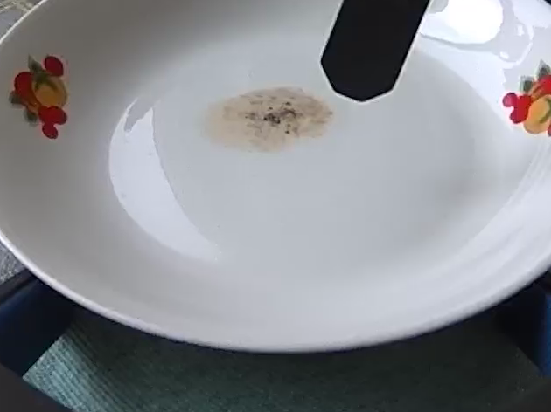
brown speckled stain pixel ... column 269, row 118
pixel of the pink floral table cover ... no pink floral table cover visible
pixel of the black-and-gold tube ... not in view
